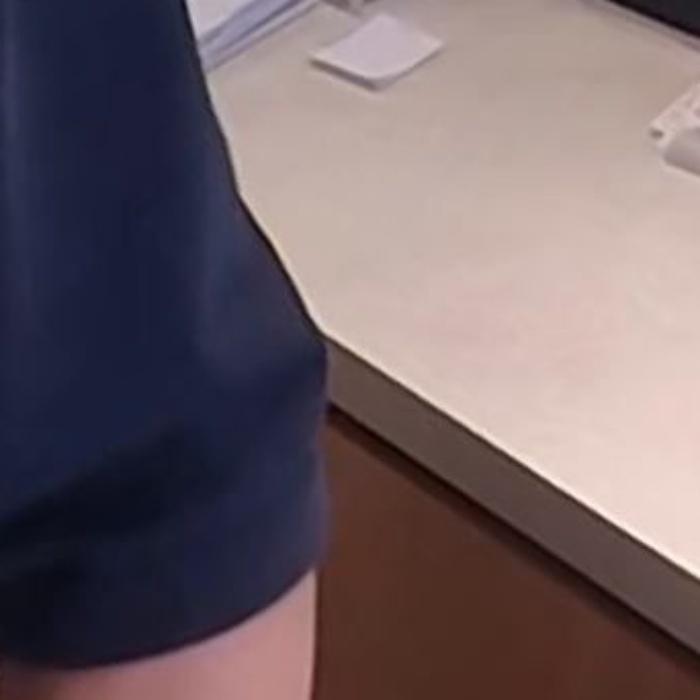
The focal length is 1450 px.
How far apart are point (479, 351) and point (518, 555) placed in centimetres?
10.1

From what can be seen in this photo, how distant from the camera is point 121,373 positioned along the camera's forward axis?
0.293m

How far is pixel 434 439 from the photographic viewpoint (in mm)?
678

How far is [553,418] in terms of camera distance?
655 mm

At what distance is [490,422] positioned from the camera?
65.1 cm

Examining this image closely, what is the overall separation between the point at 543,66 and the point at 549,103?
0.046m

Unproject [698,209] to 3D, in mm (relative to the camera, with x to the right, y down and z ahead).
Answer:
(196, -79, 814)

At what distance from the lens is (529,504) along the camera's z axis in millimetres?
649

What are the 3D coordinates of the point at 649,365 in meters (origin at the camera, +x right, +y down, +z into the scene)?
(0.146, 0.008, 0.701)

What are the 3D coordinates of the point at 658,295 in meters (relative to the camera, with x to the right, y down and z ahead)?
(0.160, -0.028, 0.748)

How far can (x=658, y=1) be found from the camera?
98.6cm

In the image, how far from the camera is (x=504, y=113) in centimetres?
91.3

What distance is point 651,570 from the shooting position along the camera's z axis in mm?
608

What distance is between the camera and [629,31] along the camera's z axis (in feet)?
3.247
